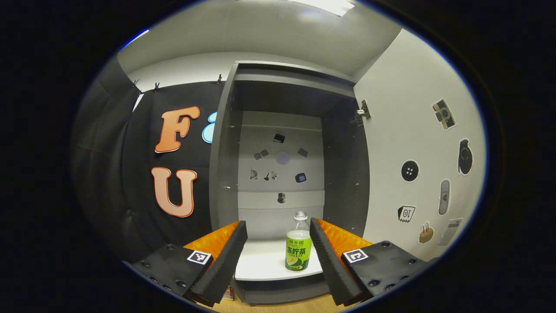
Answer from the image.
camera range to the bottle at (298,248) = 24 centimeters
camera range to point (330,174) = 50 centimeters
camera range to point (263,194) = 49 centimeters
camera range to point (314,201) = 52 centimeters
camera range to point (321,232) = 11 centimeters
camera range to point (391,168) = 25 centimeters
